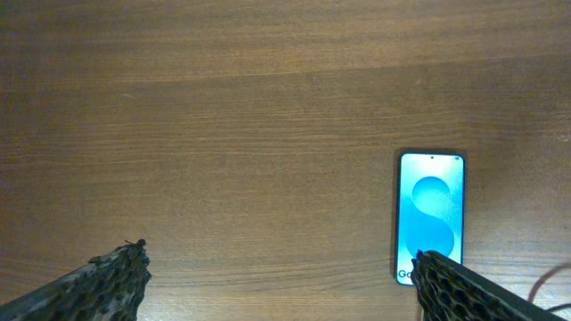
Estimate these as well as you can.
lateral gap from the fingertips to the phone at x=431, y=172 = 6.8 in to the right.
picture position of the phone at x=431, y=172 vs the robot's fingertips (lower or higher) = Higher.
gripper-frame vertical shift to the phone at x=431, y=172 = 3.6 in down.
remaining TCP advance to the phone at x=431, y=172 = 9.2 in.
